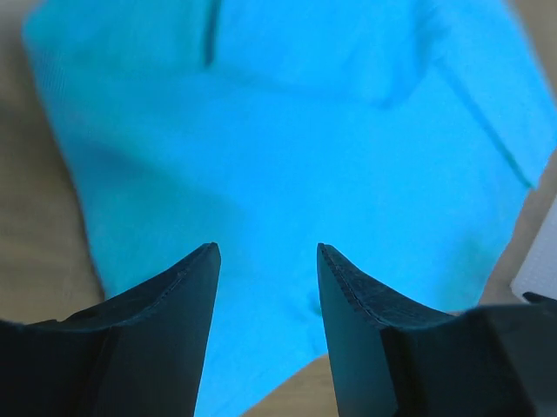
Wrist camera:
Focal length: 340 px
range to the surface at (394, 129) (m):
0.29
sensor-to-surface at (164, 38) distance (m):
0.17
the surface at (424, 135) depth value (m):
0.32
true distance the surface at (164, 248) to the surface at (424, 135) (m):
0.25
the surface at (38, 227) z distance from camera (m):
0.16
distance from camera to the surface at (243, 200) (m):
0.22
